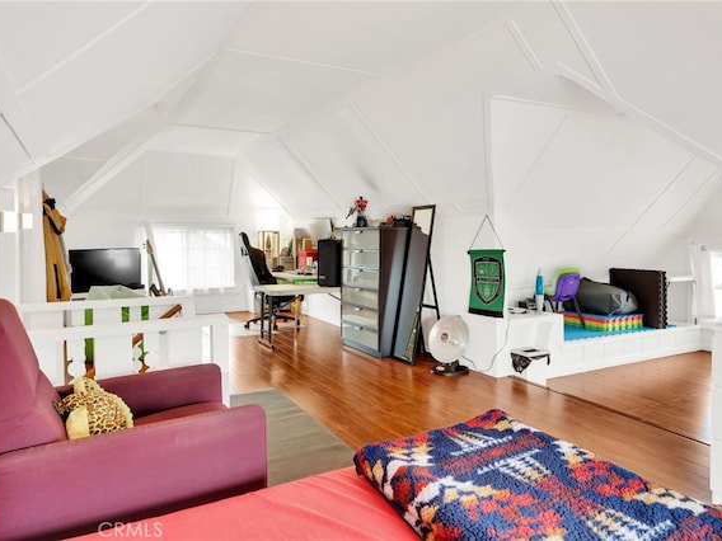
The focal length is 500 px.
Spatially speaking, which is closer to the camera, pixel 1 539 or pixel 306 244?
pixel 1 539

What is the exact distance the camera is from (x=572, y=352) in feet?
17.6

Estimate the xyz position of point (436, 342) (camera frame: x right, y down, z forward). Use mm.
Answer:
(759, 717, 5001)

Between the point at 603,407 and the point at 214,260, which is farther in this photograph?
the point at 214,260

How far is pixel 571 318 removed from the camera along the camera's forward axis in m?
6.09

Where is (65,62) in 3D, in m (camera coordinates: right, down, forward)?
(-0.91, -0.64, 1.56)

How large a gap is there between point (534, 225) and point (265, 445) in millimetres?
3927

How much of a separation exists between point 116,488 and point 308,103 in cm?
430

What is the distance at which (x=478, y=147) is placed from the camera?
4277 mm

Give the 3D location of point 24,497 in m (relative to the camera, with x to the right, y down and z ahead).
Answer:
(-1.06, 0.72, 1.61)

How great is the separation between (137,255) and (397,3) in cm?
620

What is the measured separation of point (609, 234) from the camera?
5727 mm

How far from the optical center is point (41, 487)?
5.33 feet

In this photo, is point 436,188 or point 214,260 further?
point 214,260

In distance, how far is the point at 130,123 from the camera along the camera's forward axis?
5.73 metres

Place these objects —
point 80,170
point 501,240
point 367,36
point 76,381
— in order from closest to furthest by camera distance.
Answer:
1. point 76,381
2. point 367,36
3. point 501,240
4. point 80,170

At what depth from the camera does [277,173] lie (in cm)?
804

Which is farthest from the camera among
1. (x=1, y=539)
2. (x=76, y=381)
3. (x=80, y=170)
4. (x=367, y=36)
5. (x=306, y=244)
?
(x=306, y=244)

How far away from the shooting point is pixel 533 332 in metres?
5.19

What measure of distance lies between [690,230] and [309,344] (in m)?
5.07

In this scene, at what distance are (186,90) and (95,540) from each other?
4.06m

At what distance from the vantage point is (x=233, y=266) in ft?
30.5

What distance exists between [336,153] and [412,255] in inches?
63.8
